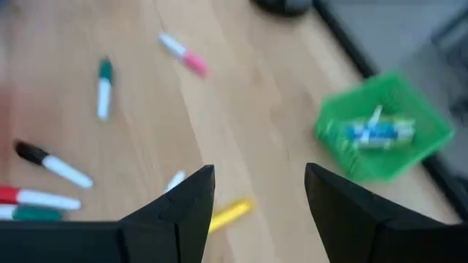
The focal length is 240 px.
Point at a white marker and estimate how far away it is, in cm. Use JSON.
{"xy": [30, 153], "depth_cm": 23.4}
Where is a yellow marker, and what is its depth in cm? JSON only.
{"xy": [227, 215], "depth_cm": 24.3}
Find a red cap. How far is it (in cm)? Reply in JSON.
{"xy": [9, 192], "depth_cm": 21.5}
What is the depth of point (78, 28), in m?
0.331
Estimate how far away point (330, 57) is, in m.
0.411
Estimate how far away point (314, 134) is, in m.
0.327
